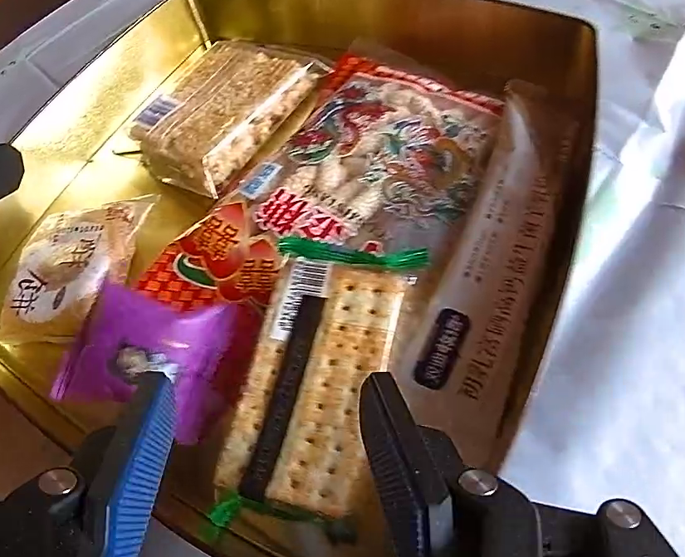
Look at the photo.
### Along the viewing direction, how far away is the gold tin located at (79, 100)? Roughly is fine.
27 centimeters.

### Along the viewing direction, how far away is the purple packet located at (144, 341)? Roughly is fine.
17 centimeters.

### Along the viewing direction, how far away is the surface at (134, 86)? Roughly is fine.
30 centimeters.

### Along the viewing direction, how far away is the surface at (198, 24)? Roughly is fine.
33 centimeters.

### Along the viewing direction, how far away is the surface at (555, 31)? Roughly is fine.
23 centimeters.

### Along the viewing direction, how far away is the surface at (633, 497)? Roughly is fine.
15 centimeters.

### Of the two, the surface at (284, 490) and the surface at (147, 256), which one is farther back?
The surface at (147, 256).

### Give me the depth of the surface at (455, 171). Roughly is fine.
22 centimeters.

